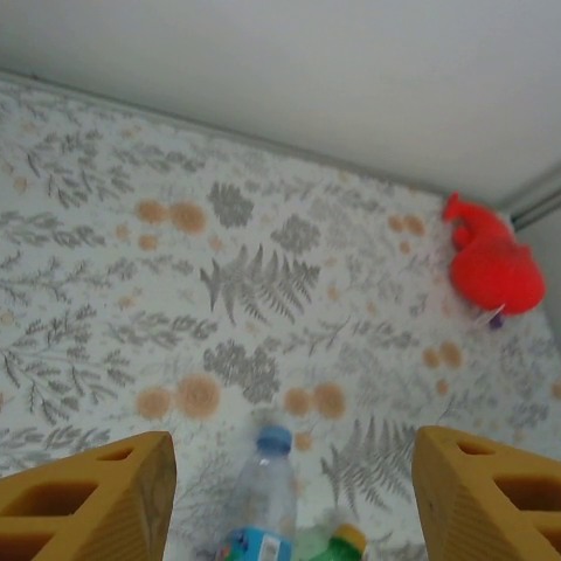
Left or right of the gripper: the blue cap?
left
From the wrist camera, does the green bottle show up left or right of the gripper?
right
Report the green bottle's offset above or below the gripper's aim line in the tool frame. Use mm. Number only. Count up as positive.
-314
Tell me the along-axis distance from the gripper's tips to the blue cap. Use mm. Number only.
247
